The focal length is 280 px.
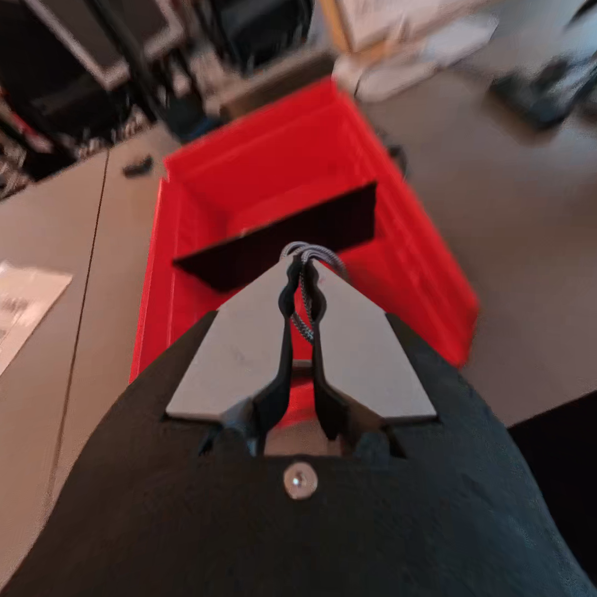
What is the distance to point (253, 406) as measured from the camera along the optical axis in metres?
0.07

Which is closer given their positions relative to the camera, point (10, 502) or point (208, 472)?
point (208, 472)

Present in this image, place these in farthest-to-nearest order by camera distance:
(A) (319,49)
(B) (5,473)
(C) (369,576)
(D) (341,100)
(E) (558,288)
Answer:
1. (A) (319,49)
2. (B) (5,473)
3. (D) (341,100)
4. (E) (558,288)
5. (C) (369,576)

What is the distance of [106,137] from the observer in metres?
1.84

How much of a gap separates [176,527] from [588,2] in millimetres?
477

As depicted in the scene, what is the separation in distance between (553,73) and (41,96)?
7.677 feet

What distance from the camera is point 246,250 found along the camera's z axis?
27.1 cm

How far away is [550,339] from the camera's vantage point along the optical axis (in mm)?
216

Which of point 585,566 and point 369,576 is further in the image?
point 585,566

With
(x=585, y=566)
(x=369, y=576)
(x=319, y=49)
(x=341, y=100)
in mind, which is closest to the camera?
(x=369, y=576)

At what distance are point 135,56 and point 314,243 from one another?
0.69 m

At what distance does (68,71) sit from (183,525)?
7.657 ft

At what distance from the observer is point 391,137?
37.7cm

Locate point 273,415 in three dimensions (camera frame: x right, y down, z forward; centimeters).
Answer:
(-0.6, 3.0, 7.5)

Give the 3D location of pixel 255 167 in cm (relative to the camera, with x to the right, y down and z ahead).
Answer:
(-5.2, -16.4, 33.8)

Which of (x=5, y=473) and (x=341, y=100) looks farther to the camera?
(x=5, y=473)

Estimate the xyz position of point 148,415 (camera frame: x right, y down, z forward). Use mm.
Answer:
(-34, 27, 66)

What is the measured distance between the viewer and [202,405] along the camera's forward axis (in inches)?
2.67

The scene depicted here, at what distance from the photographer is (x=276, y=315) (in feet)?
0.31

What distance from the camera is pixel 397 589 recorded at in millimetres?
41

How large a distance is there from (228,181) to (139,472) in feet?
1.14

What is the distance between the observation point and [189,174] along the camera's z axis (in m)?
0.33

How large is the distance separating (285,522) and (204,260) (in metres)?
0.25
